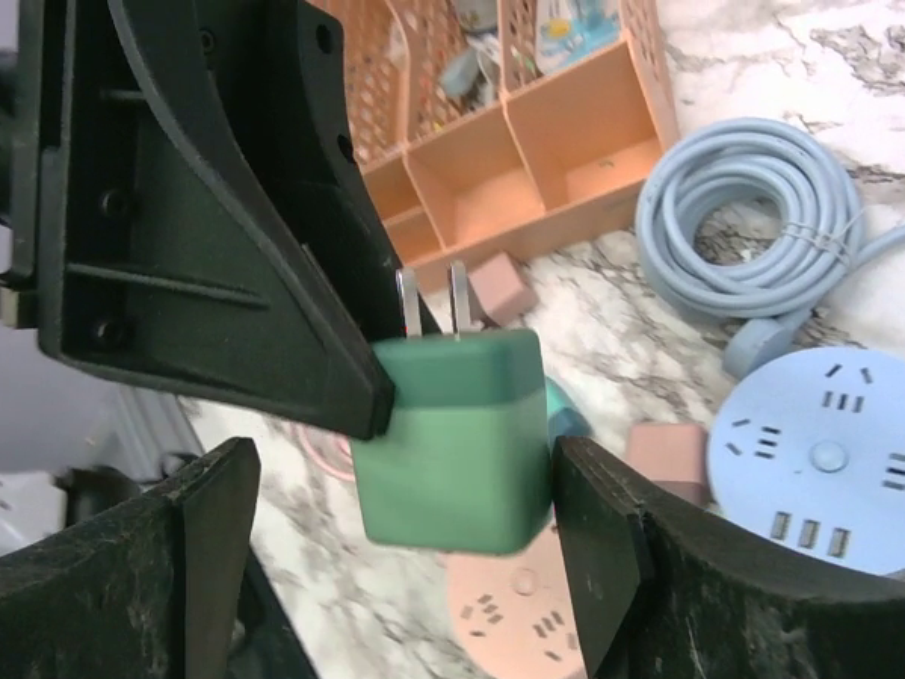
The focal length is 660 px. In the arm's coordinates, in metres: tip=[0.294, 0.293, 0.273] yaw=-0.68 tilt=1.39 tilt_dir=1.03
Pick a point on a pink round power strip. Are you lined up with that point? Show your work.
Pink round power strip: at (509, 590)
Spot straight below the gripper: (406, 448)
Gap right in the picture ≈ -0.104 m, ignoring height (the point only appears right of the landing spot because of the viewpoint)
Gap up in the picture ≈ 0.002 m
Picture right, in the arm's axes = (cos(yaw), sin(yaw)) = (cos(-0.68), sin(-0.68)) = (0.778, -0.629)
Picture up, in the arm's axes = (-sin(yaw), cos(yaw)) = (0.629, 0.778)
Move = gap right × picture right + gap up × picture up = -0.104 × (0.778, -0.629) + 0.002 × (0.629, 0.778) = (-0.080, 0.067) m
Goal = tip + move = (0.294, 0.293) + (-0.080, 0.067) = (0.214, 0.360) m
Distance to move = √((-0.080)² + 0.067²) = 0.104 m
Lined up (within 0.02 m)? 0.104 ≥ 0.02, so no
